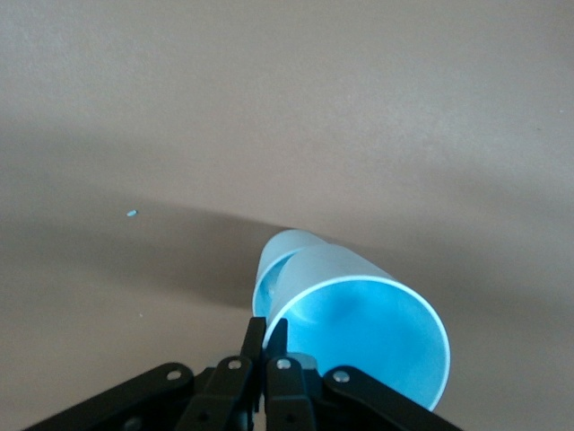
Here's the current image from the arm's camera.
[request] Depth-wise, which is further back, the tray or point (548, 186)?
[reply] Tray not found.
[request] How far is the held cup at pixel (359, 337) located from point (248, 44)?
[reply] 219 mm.
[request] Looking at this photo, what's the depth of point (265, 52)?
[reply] 261 mm.
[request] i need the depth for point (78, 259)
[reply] 278 mm.
